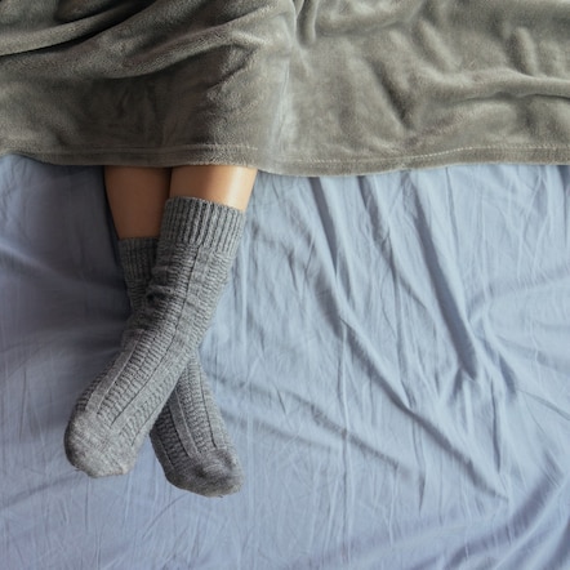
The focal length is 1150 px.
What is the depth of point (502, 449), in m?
1.40
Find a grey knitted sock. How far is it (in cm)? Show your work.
Location: (156, 337)
Endpoints: (89, 473), (221, 205)
Size in pixels = √((221 − 89)² + (473 − 205)²) = 299 px
Real size ≈ 34.0 cm
Distance = focal length × real size ÷ size in pixels = 1150 × 34.0 ÷ 299 = 130.8 cm
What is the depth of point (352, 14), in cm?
142.4
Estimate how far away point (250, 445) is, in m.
1.39
